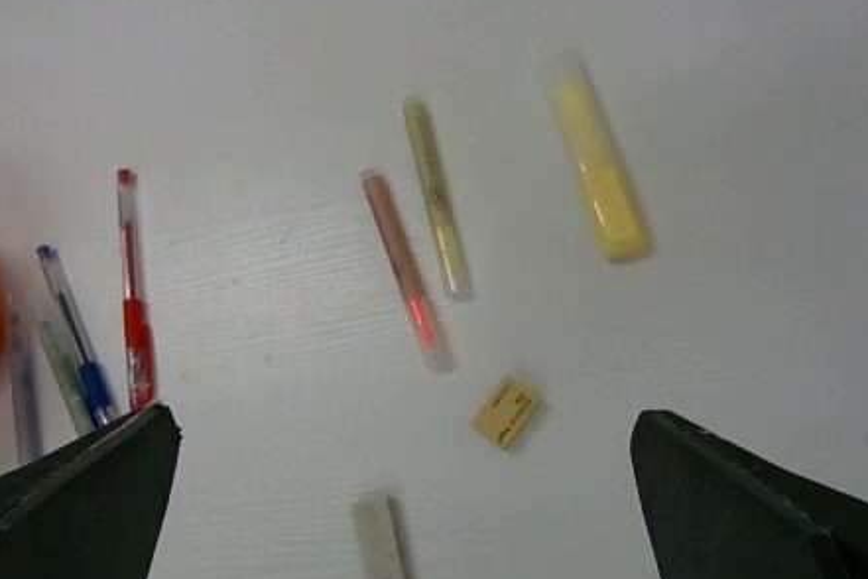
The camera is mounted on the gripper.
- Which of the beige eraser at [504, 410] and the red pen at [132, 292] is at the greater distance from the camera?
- the red pen
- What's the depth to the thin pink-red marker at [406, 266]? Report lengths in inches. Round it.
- Maybe 17 in.
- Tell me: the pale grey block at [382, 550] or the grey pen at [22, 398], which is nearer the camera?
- The pale grey block sits closer.
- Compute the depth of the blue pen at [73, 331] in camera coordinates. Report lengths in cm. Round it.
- I'd say 47 cm.
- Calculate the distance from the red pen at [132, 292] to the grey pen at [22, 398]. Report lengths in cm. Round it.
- It's about 9 cm.
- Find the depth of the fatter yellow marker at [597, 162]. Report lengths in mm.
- Approximately 403 mm.
